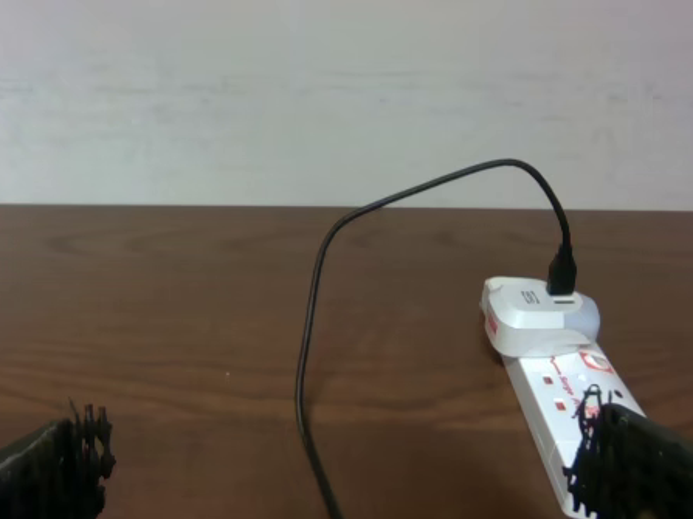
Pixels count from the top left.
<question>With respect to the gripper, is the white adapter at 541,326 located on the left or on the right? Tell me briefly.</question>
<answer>right</answer>
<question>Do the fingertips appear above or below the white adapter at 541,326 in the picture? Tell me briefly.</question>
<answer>In the picture, the fingertips are below the white adapter at 541,326.</answer>
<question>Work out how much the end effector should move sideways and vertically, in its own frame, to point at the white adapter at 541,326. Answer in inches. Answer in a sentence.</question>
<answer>Shift 5.4 inches to the right and 3.6 inches down.</answer>
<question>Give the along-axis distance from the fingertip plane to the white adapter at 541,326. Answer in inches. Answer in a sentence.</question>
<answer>The white adapter at 541,326 is 8.3 inches ahead.</answer>
